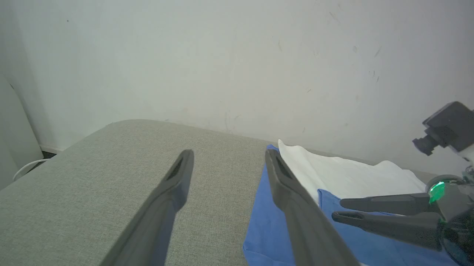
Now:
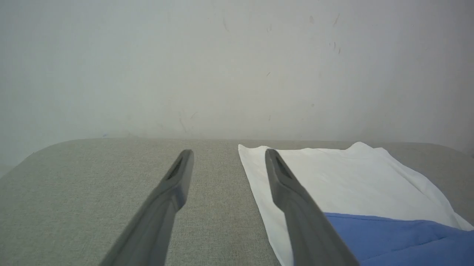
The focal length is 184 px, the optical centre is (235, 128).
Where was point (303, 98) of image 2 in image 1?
[338, 116]
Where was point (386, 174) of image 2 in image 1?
[409, 190]
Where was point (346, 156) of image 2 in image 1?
[373, 170]
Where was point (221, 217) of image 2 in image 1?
[261, 187]
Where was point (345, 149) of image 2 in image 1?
[373, 165]
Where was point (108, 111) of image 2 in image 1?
[171, 102]
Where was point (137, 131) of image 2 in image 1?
[189, 122]
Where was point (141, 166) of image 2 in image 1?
[199, 144]
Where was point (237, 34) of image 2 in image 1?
[288, 53]
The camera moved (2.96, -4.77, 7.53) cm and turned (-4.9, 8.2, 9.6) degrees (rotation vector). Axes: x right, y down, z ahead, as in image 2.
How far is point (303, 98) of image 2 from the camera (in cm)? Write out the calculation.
Match in image 1: (338, 116)
Lens distortion: small
Corrected for the turn = (338, 116) rotated by (4.9, -8.2, -9.6) degrees = (302, 87)
Disparity in y = 87 - 98 = -11 px
Pixels from centre = 87 - 128 = -41 px
Depth = (focal length · move down - pixels from centre · move ahead) / disparity = (184 · (-4.77) - (-41) · 7.53) / (-11) = (-877.68 - (-308.73)) / (-11) = -568.95 / (-11) = 51.7 cm
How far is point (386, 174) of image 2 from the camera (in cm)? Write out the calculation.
Match in image 1: (409, 190)
Lens distortion: too large to triangulate
Estimated depth ≈ 31.6 cm
